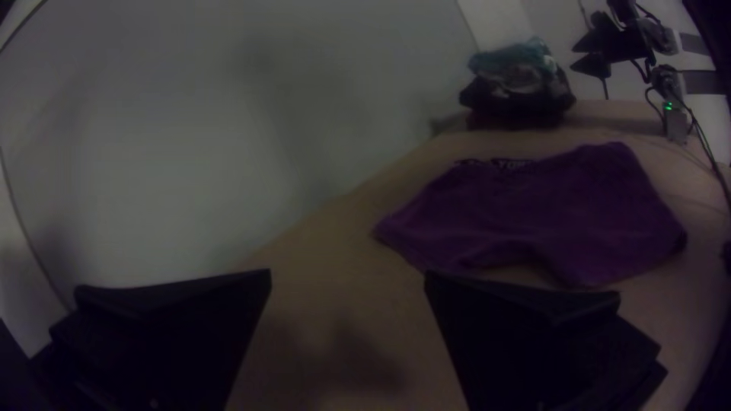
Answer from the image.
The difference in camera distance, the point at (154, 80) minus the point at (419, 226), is 121 millimeters.
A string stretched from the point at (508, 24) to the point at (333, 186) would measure 1467 millimeters.
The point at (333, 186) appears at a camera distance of 760 millimeters.
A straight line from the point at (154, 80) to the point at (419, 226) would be 662 millimeters long.
